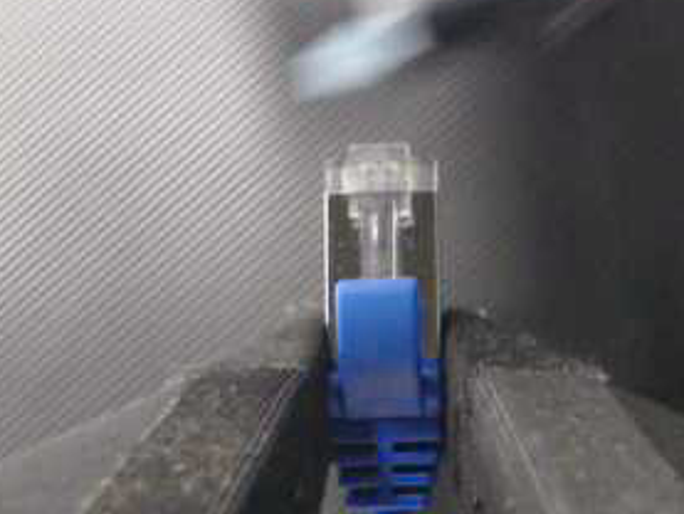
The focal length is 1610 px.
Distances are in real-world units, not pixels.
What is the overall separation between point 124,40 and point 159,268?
0.028 meters

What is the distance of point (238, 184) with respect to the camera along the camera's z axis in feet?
0.613

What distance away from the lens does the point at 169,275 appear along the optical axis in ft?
0.610

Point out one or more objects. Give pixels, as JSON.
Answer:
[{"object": "LAN cable", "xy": [379, 334]}]

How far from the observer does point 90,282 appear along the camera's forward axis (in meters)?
0.187

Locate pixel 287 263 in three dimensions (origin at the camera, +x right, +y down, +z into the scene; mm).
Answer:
(-6, 1, 184)

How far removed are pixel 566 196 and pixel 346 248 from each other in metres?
0.033

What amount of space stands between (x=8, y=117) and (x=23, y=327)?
0.084ft

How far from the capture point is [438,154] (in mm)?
183

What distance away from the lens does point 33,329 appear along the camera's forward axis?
187mm

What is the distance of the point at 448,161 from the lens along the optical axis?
18.3cm

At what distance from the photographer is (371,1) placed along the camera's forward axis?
0.615 ft

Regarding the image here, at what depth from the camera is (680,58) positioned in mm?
180

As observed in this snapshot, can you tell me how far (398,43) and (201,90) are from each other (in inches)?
0.94

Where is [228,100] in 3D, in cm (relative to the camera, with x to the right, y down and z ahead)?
(-1.3, -1.8, 18.9)
